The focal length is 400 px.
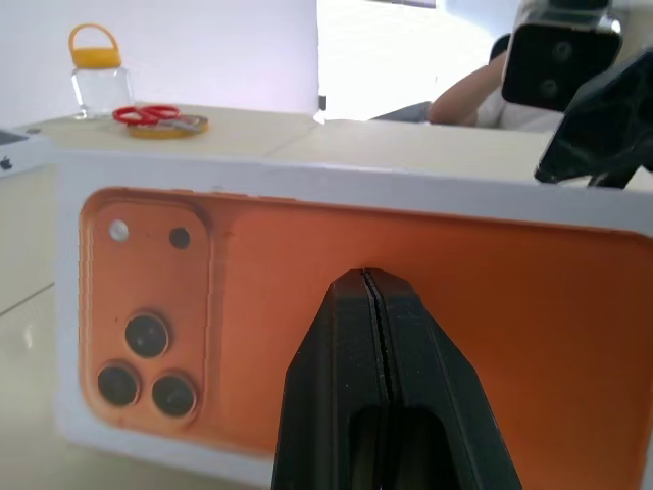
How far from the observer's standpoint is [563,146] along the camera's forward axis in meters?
0.124

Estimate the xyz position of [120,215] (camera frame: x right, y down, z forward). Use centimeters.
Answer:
(-6.2, -0.9, 12.1)

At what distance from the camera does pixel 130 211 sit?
0.397 ft

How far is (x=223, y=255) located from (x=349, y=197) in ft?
0.130

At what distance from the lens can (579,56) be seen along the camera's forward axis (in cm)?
17.4

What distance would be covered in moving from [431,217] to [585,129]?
0.062 m

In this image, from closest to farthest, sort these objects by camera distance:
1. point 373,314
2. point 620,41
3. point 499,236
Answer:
point 373,314
point 499,236
point 620,41

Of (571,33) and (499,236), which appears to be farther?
(571,33)

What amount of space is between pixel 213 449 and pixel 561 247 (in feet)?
0.360

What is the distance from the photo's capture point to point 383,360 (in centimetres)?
6.3

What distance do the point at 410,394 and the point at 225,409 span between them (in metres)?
0.075

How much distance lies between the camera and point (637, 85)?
0.113m

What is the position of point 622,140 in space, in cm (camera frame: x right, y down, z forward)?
(8.8, -3.1, 11.8)

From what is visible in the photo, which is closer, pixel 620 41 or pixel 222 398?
pixel 222 398

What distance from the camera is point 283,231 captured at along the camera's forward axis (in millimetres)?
110

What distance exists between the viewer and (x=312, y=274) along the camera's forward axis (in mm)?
109

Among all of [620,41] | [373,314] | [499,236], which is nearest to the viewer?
[373,314]

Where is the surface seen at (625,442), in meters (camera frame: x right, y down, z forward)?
(0.072, 0.047, 0.096)

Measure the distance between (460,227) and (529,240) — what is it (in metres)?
0.016

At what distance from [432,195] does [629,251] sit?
0.154 feet

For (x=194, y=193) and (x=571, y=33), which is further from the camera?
(x=571, y=33)

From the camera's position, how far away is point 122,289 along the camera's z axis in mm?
121

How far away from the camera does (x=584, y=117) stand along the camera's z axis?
0.392 feet
